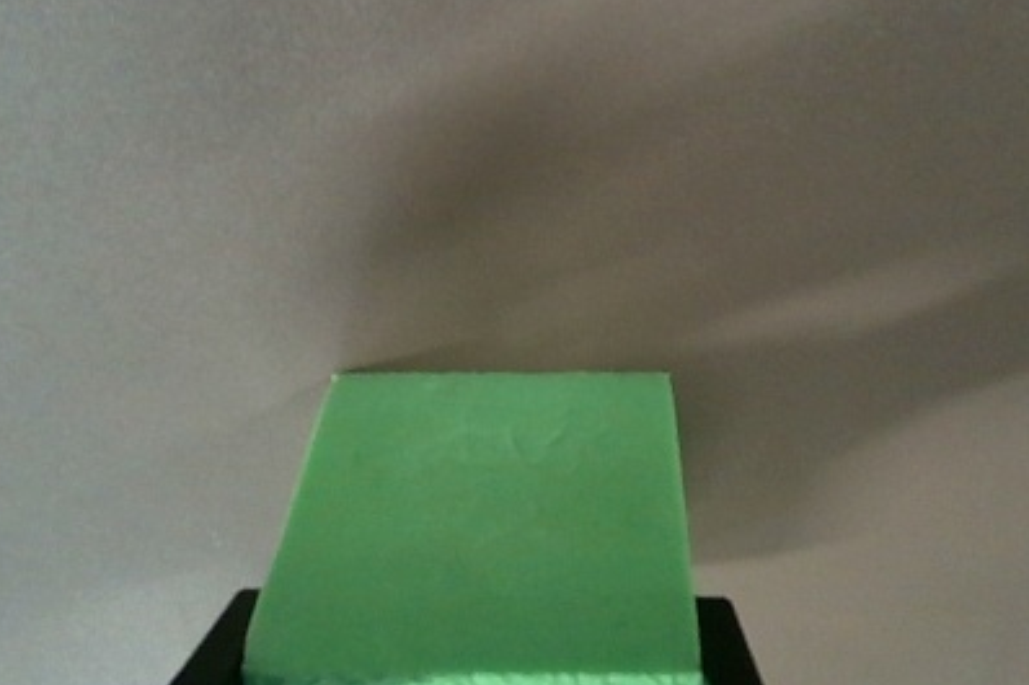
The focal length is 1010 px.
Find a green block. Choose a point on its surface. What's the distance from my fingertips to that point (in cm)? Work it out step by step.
Where the fingertips would meet: at (482, 669), depth ≈ 16.4 cm
Green block: at (471, 655), depth ≈ 13.0 cm
Forward = object depth − fingertip depth = 13.0 − 16.4 = -3.4 cm
Right of the fingertips ≈ 0.1 cm
Down from the fingertips ≈ -1.5 cm
Straight-line distance = √(forward² + right² + down²) = √((-3.4)² + 0.1² + (-1.5)²) = 3.7 cm
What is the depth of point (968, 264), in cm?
15.9
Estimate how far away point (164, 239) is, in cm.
15.5
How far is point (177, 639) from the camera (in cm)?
22.9
